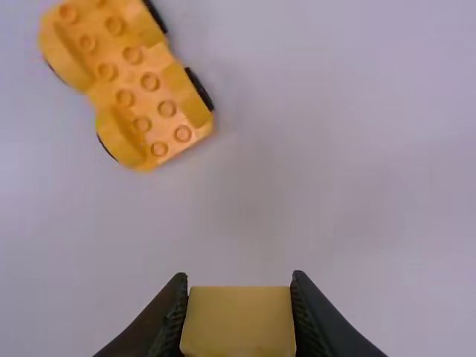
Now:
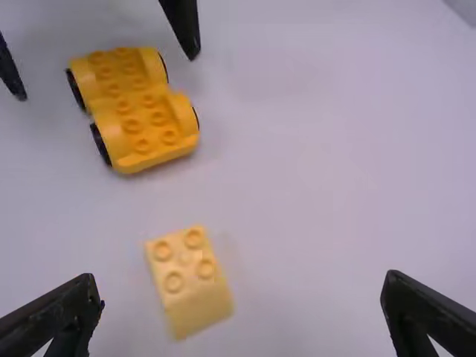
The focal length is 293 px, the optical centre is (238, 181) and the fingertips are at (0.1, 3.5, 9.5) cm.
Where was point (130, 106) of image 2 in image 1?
[130, 97]
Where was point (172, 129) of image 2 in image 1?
[183, 122]
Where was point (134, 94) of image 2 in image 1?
[130, 74]
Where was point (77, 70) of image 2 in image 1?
[53, 57]
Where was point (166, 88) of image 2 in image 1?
[165, 54]
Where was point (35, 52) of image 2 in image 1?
out of view
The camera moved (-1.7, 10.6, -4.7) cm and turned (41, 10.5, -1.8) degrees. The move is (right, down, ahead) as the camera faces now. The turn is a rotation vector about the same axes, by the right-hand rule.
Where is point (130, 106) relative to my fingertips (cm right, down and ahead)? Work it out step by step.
In image 1: (130, 97)
Lens distortion: small
Without the rotation = (130, 97) rotated by (-41, -10.5, 1.8) degrees = (53, 316)
Disparity in y = 316 - 106 = 210 px
Pixels from centre = 316 - 181 = 135 px
Depth = (focal length * move down - pixels from centre * move ahead) / disparity = (293 * 10.6 - 135 * (-4.7)) / 210 = (3105.8 - (-634.5)) / 210 = 3740.3 / 210 = 17.8 cm
Right of the camera = (x - centre x) * depth / focal length = (130 - 238) * 17.8 / 293 = -6.6 cm
Down from the camera = (y - centre y) * depth / focal length = (106 - 181) * 17.8 / 293 = -4.6 cm
From the fingertips = (right, down, depth) - fingertips = (-6.6, -4.6, 17.8) - (0.1, 3.5, 9.5) = (-6.7, -8.1, 8.3) cm
Would the fingertips close on that exact spot? no
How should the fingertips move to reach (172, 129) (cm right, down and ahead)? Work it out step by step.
In image 1: (183, 122)
Lens distortion: small
Without the rotation = (183, 122) rotated by (-41, -10.5, 1.8) degrees = (110, 348)
Disparity in y = 348 - 129 = 219 px
Pixels from centre = 348 - 181 = 167 px
Depth = (focal length * move down - pixels from centre * move ahead) / disparity = (293 * 10.6 - 167 * (-4.7)) / 219 = (3105.8 - (-784.9)) / 219 = 3890.7 / 219 = 17.8 cm
Right of the camera = (x - centre x) * depth / focal length = (172 - 238) * 17.8 / 293 = -4.0 cm
Down from the camera = (y - centre y) * depth / focal length = (129 - 181) * 17.8 / 293 = -3.2 cm
From the fingertips = (right, down, depth) - fingertips = (-4.0, -3.2, 17.8) - (0.1, 3.5, 9.5) = (-4.1, -6.7, 8.3) cm
Would the fingertips close on that exact spot? no
